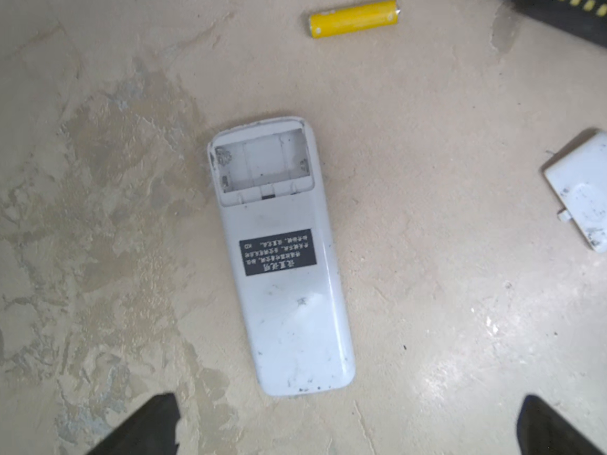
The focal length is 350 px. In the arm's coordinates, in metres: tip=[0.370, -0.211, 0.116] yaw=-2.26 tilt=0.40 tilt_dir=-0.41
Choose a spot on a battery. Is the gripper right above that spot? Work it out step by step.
Battery: at (373, 16)
Spot straight below the gripper: (361, 296)
Offset right in the image: about 0.006 m
Offset up in the image: about 0.132 m
Image right, in the arm's axes = (cos(yaw), sin(yaw)) = (cos(-2.26), sin(-2.26)) = (-0.636, -0.772)
Image up, in the arm's axes = (-sin(yaw), cos(yaw)) = (0.772, -0.636)
Move = offset right * image right + offset up * image up = 0.006 * (-0.636, -0.772) + 0.132 * (0.772, -0.636) = (0.098, -0.089) m
Goal = tip + move = (0.370, -0.211) + (0.098, -0.089) = (0.468, -0.300) m
Distance to move = sqrt(0.098^2 + (-0.089)^2) = 0.132 m
Lined up (within 0.02 m)? 0.132 >= 0.02, so no
